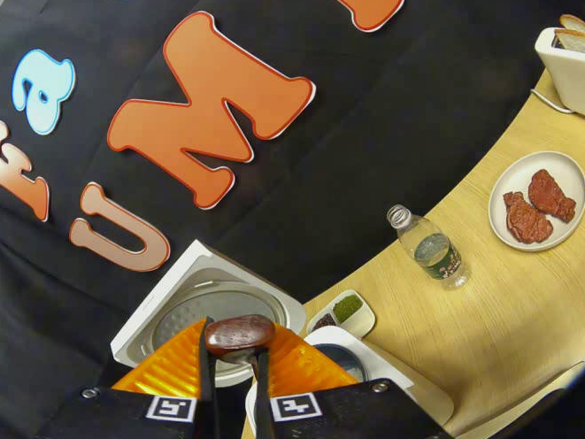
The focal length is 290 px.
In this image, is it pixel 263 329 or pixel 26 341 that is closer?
pixel 263 329

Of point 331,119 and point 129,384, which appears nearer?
point 129,384

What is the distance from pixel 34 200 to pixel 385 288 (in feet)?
3.292

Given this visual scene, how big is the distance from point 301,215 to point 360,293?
0.253 m

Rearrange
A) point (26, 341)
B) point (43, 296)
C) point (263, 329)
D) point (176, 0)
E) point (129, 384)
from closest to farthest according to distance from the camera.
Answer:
point (129, 384) → point (263, 329) → point (176, 0) → point (26, 341) → point (43, 296)

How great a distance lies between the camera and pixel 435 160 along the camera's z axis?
56.3 centimetres

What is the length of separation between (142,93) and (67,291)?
0.853 meters

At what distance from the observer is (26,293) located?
623 millimetres

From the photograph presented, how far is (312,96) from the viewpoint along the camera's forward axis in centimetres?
48.6

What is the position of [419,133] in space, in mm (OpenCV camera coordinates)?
(274, -191, 529)

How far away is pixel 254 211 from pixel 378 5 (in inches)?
22.26

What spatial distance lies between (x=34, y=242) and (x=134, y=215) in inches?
20.89

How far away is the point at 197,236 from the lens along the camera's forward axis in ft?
2.173

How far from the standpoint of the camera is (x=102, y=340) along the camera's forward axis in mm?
719

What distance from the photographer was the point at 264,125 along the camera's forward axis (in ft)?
1.681

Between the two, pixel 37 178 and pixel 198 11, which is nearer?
pixel 198 11

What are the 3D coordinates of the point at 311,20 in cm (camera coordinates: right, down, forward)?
(6.1, -40.3, 40.1)

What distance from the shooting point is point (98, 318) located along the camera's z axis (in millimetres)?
781

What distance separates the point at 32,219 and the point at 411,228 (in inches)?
41.22

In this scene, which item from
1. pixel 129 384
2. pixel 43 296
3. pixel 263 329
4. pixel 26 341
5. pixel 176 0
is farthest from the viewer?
pixel 43 296

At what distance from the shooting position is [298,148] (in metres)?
0.544

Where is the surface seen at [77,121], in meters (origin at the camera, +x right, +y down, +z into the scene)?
(-0.486, -0.252, 0.477)

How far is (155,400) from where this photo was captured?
0.061 meters
